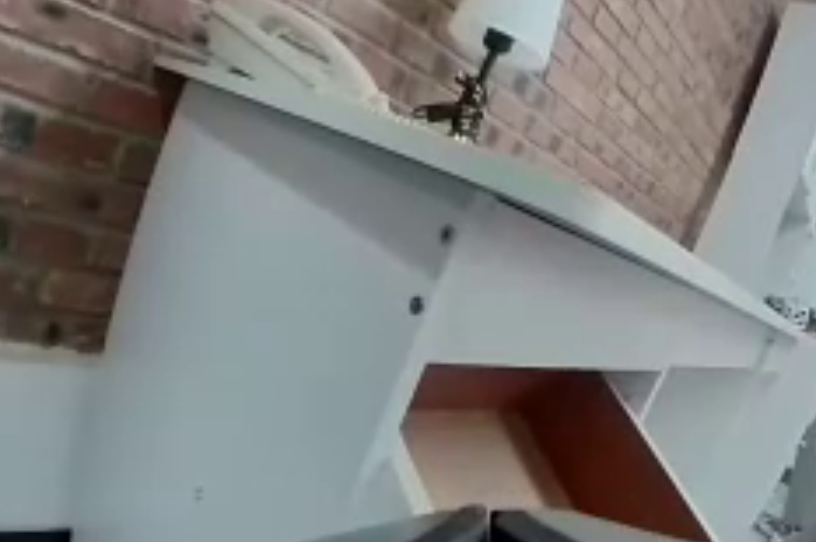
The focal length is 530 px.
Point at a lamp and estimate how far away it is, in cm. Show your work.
Location: (513, 15)
Edge pixels: (455, 11), (545, 65)
Size in pixels = sqrt((545 - 455)^2 + (65 - 11)^2) = 105 px
True size: about 15.0 cm
Depth = focal length * true size / size in pixels = 530 * 15.0 / 105 = 75.7 cm
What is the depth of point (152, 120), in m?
0.565
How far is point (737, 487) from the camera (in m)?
1.593
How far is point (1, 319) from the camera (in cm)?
50.7
